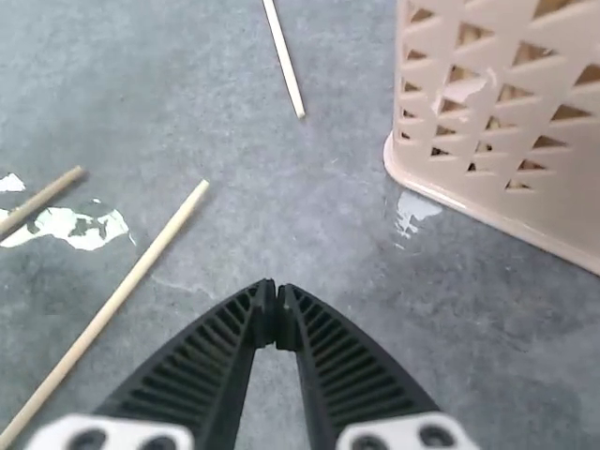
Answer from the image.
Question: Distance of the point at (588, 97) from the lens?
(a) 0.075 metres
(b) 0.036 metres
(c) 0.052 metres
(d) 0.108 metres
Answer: (d) 0.108 metres

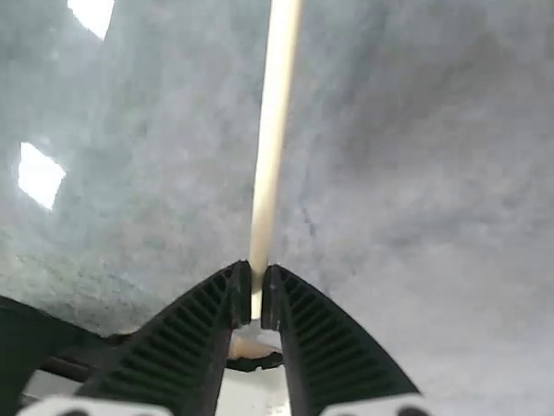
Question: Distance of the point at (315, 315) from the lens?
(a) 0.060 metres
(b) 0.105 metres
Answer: (b) 0.105 metres

